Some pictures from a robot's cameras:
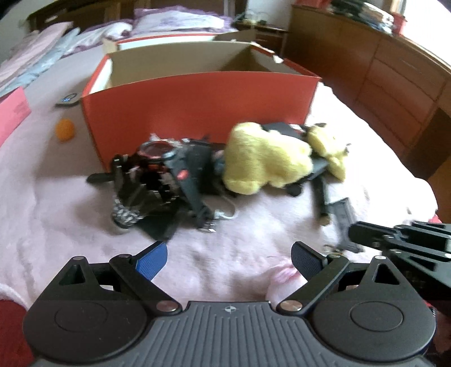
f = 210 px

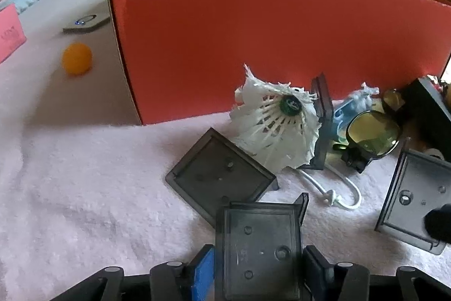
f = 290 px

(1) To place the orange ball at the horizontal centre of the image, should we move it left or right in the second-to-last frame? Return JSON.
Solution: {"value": "right"}
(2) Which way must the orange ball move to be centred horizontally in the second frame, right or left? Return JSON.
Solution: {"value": "right"}
